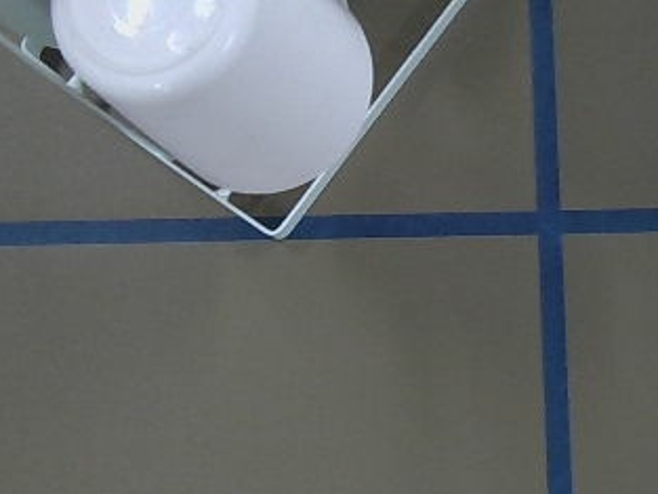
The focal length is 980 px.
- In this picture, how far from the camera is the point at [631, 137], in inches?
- I'd say 15.5 inches.
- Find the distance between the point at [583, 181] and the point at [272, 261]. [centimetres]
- They're about 13.2 centimetres apart.
